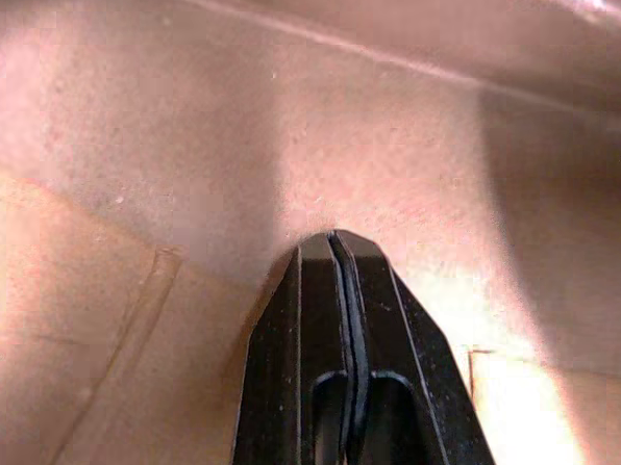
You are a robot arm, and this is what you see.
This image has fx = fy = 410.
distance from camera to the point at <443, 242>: 4.2 inches
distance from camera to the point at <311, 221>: 3.8 inches
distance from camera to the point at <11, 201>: 3.3 inches
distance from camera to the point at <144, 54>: 3.9 inches
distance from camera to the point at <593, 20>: 3.8 inches
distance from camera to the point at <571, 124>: 4.5 inches
